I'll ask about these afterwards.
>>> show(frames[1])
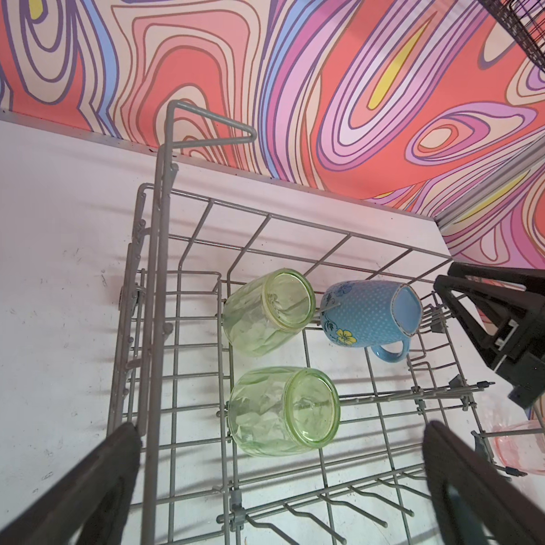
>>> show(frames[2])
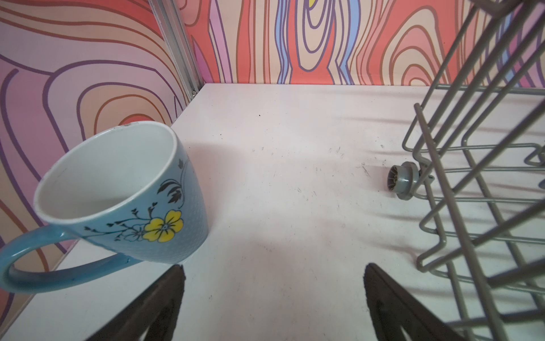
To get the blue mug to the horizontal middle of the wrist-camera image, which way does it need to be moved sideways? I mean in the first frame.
Left.
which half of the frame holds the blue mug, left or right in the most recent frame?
Left.
